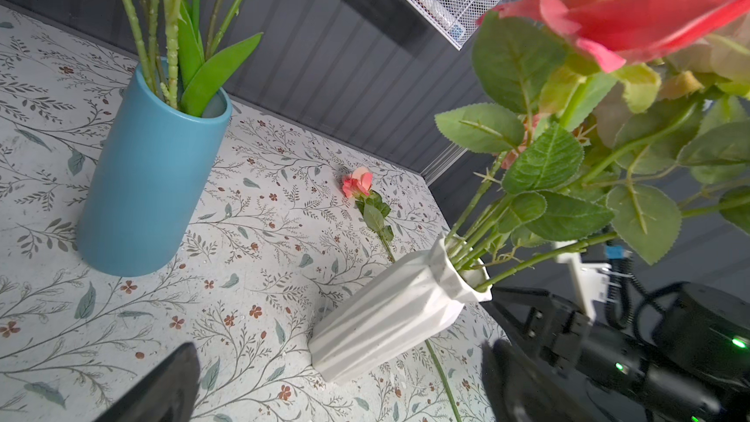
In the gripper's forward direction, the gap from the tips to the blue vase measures 15.4cm.
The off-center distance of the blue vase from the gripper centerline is 13.5cm to the left.
